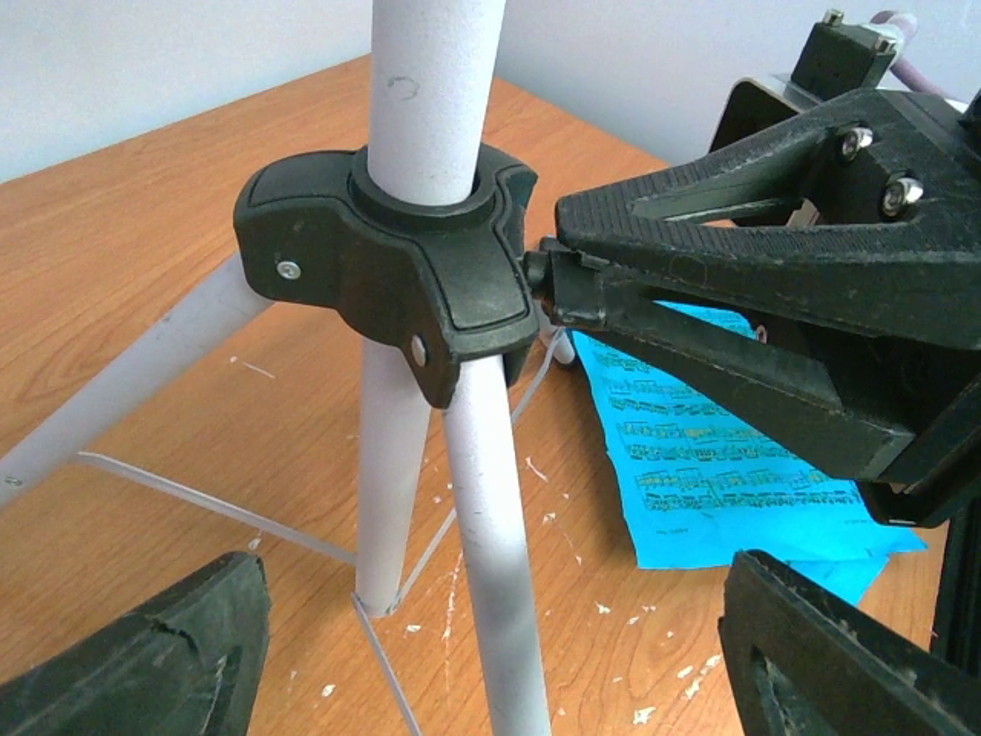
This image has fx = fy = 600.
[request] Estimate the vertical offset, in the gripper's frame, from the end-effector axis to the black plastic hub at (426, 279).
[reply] 4 cm up
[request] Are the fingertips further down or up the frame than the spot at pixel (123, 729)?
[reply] up
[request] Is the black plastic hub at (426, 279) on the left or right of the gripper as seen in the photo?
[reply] left
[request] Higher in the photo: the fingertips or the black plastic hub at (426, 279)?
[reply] the black plastic hub at (426, 279)
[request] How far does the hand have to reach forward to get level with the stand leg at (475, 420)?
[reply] approx. 2 cm
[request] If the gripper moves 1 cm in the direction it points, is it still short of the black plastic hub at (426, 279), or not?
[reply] yes
